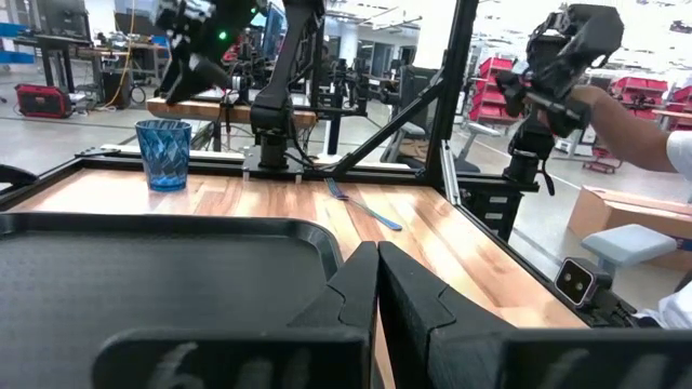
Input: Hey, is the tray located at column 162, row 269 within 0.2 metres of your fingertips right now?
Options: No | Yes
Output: No
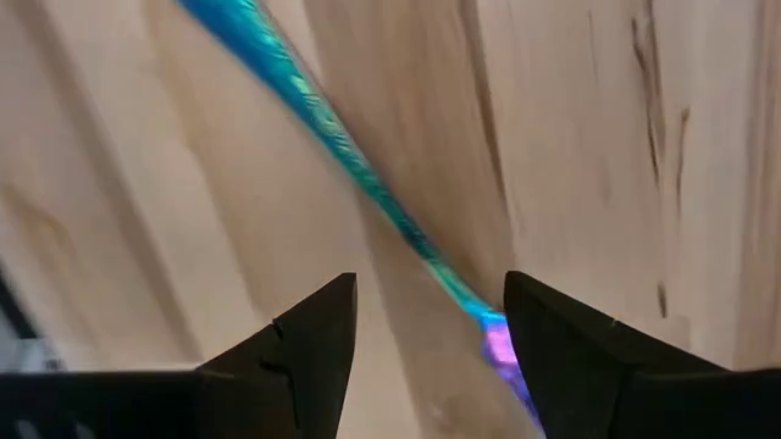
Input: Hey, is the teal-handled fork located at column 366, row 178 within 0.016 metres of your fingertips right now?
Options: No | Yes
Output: No
